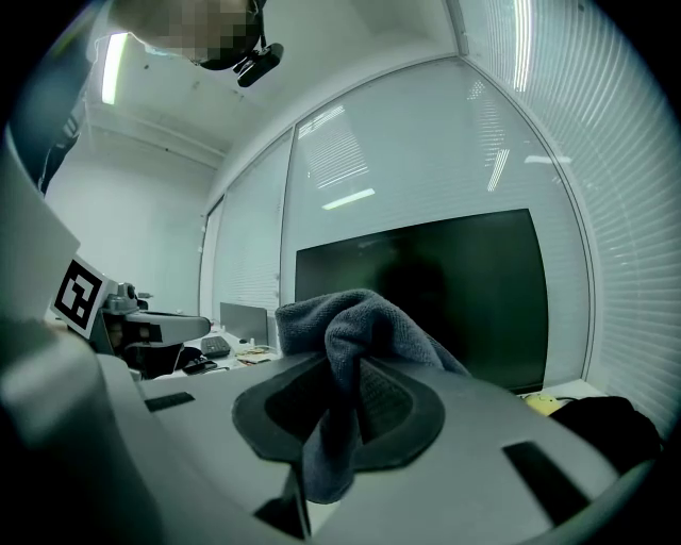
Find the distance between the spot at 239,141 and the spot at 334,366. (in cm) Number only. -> 319.2
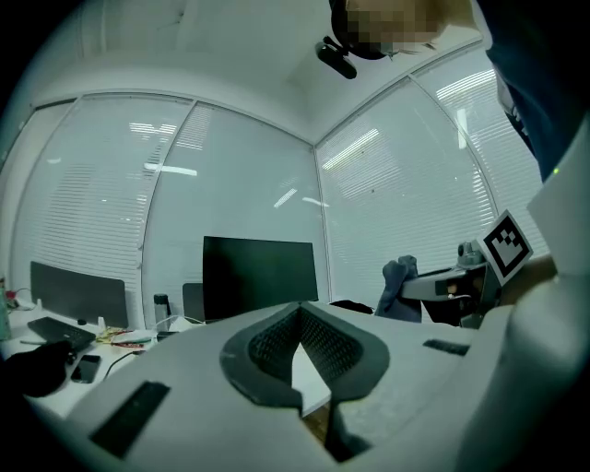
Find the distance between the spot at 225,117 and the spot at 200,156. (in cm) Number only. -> 49.1
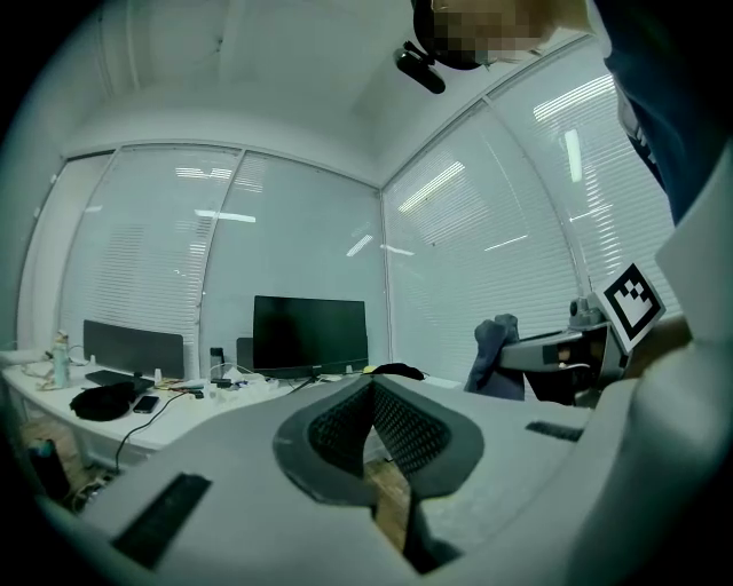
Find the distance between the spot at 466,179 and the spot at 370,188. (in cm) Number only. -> 96.3
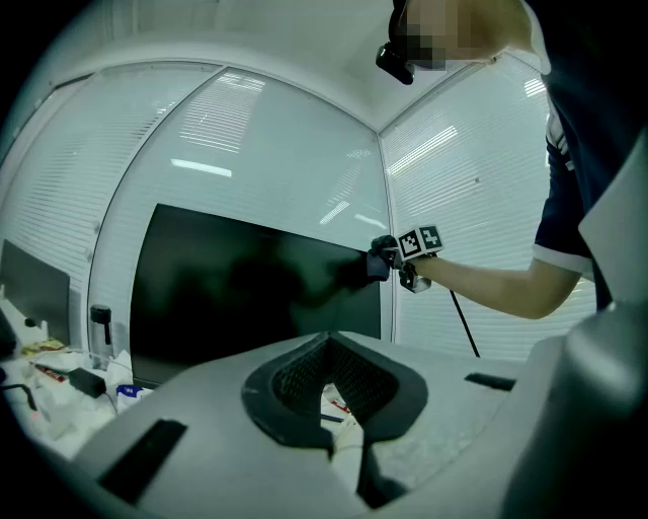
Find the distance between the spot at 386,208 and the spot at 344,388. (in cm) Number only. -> 96.3
